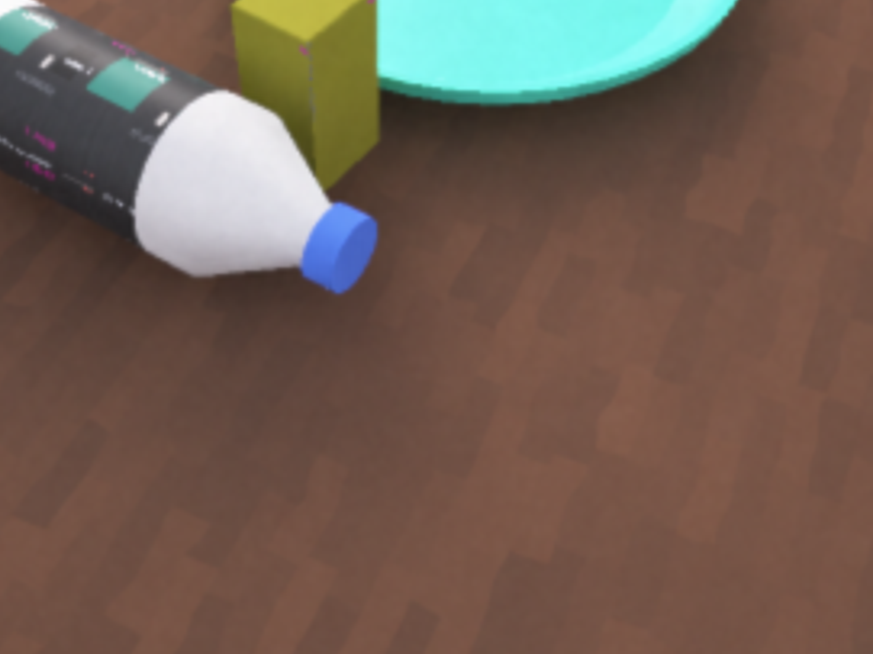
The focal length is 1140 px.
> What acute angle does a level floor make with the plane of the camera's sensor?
approximately 36°
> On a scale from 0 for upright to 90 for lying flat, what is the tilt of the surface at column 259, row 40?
approximately 1°
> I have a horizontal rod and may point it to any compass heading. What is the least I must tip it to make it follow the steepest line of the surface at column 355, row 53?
approximately 90°
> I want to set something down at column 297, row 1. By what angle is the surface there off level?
approximately 0°
